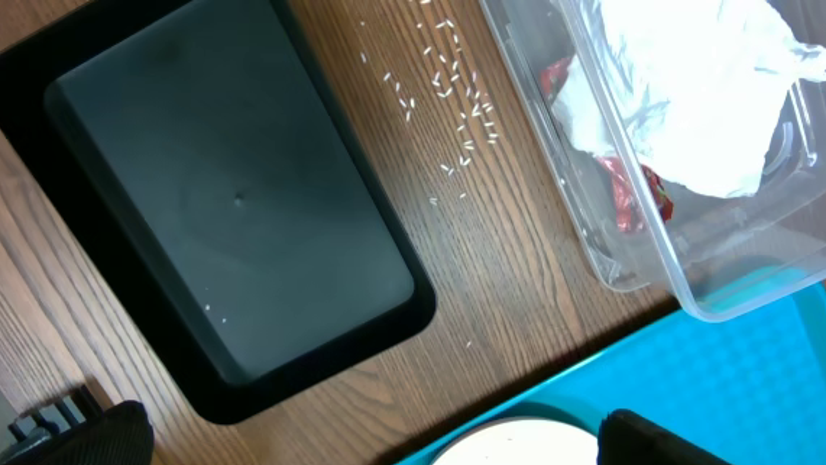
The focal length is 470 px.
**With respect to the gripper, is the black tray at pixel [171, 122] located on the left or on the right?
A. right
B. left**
B.

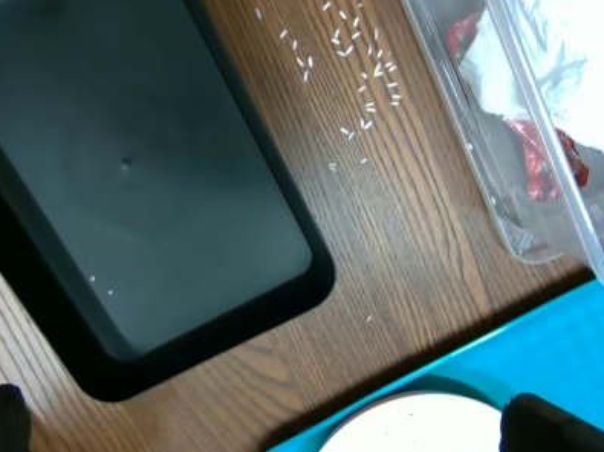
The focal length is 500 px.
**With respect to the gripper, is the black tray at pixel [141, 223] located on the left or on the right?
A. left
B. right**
A.

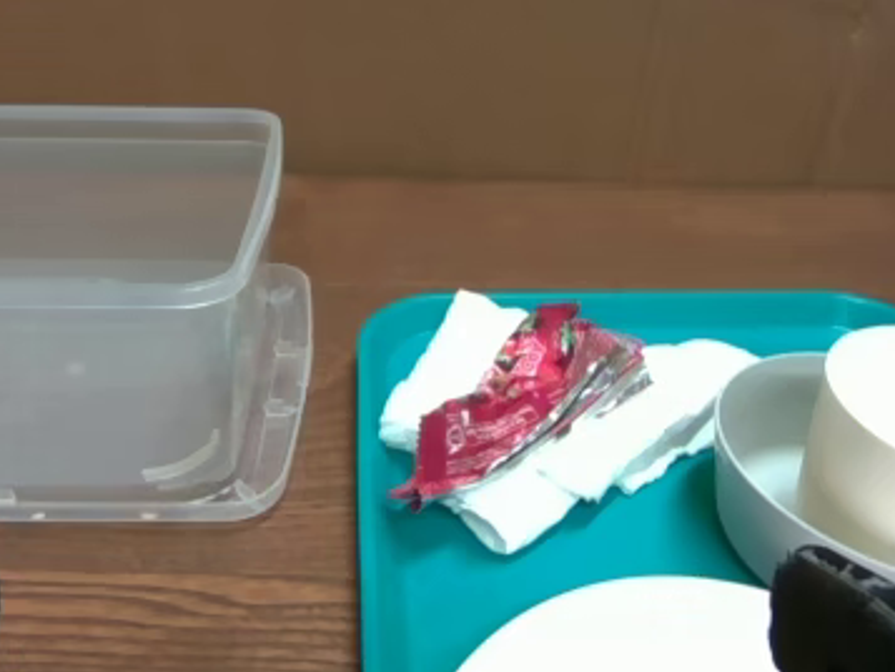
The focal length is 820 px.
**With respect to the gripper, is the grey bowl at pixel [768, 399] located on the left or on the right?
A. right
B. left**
A.

